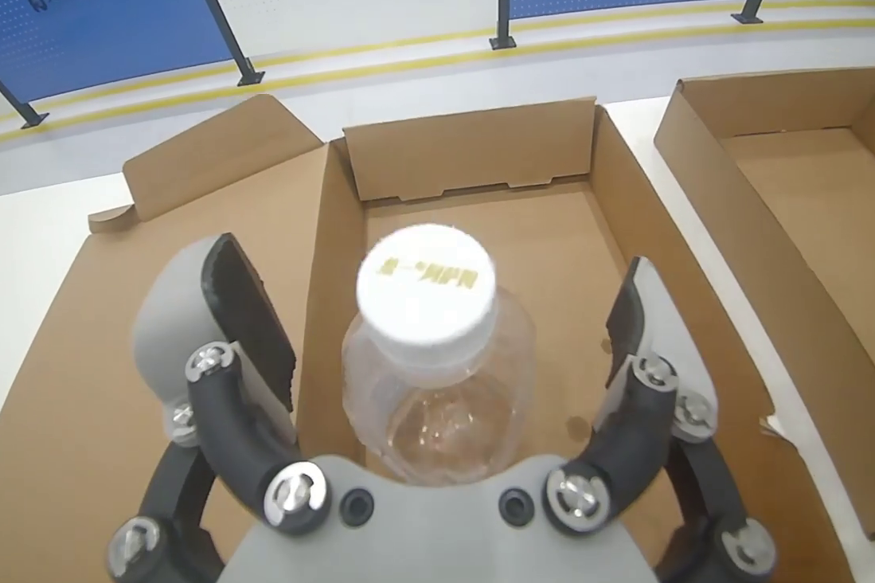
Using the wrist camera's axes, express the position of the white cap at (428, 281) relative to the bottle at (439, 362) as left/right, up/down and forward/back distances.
2 millimetres to the left; 16 millimetres up; 1 millimetre forward
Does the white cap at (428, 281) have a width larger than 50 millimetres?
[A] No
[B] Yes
A
